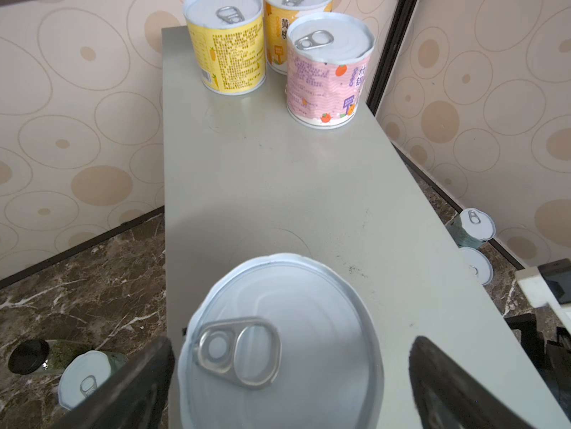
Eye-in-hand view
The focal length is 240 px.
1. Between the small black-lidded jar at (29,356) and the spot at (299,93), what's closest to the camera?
spot at (299,93)
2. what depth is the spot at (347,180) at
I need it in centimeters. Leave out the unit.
20.7
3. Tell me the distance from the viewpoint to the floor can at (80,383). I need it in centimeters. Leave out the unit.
38.0
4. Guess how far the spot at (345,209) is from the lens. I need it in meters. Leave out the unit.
0.193
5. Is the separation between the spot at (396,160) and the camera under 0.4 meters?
Yes.
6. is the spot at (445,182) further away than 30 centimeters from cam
Yes.
